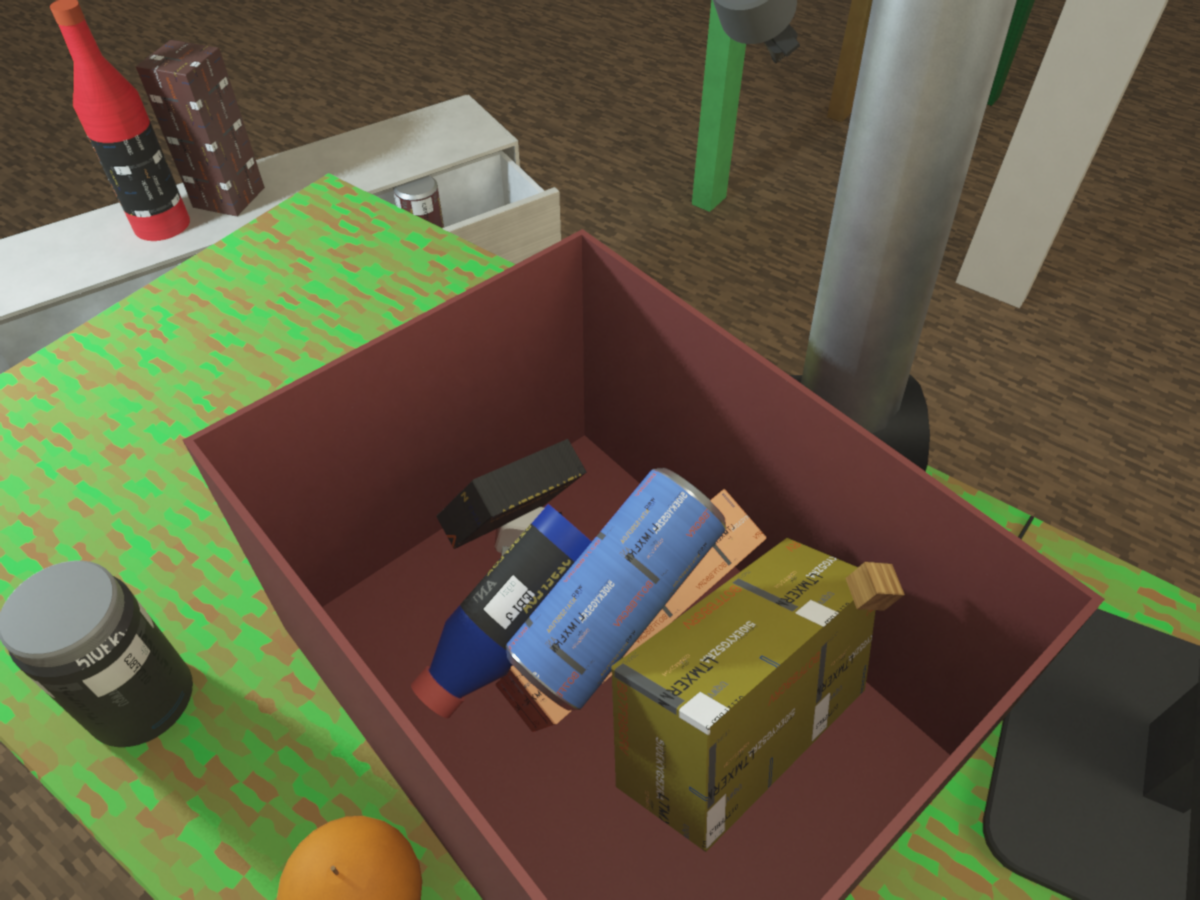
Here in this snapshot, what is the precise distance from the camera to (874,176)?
0.506 metres

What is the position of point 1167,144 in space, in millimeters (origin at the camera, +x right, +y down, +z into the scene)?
(1666, -897, 2634)

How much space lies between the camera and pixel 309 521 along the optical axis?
24.38 inches

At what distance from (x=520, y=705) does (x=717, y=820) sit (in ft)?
0.498

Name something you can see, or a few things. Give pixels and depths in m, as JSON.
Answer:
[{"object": "box", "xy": [510, 493], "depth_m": 0.598}, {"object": "cube", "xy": [874, 586], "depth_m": 0.500}]

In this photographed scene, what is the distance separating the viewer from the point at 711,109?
86.53 inches

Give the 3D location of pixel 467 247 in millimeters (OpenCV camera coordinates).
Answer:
(-144, -221, 977)

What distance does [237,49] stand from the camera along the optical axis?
9.782 ft

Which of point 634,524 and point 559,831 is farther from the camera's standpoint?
point 559,831

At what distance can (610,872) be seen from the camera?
22.32 inches

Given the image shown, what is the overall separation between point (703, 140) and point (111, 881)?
77.61 inches

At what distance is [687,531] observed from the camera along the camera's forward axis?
47.5cm

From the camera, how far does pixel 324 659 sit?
1.767 feet

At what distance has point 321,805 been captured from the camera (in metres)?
0.596

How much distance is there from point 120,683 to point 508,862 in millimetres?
329

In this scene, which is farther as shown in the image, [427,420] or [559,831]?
[427,420]

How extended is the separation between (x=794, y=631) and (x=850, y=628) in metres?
0.052
